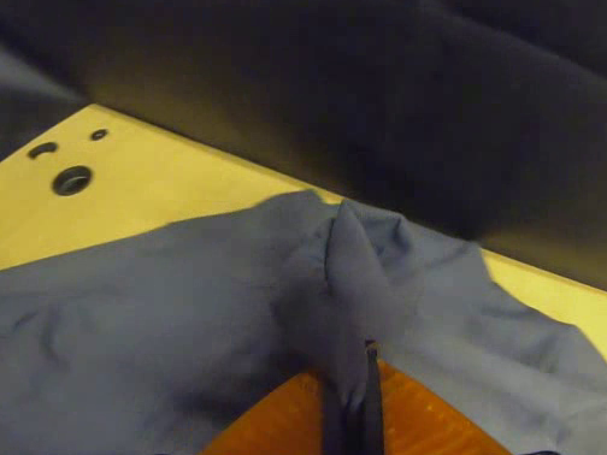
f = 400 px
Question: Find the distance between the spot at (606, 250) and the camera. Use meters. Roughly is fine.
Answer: The spot at (606, 250) appears at a camera distance of 0.26 meters.

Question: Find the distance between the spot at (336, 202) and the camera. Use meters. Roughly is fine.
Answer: The spot at (336, 202) appears at a camera distance of 0.39 meters.

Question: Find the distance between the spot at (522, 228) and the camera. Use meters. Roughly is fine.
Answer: The spot at (522, 228) appears at a camera distance of 0.29 meters.

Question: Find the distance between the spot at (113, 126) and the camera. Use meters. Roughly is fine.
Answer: The spot at (113, 126) appears at a camera distance of 0.48 meters.

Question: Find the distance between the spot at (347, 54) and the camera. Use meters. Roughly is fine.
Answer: The spot at (347, 54) appears at a camera distance of 0.21 meters.

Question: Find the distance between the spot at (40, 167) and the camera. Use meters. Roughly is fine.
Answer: The spot at (40, 167) appears at a camera distance of 0.42 meters.

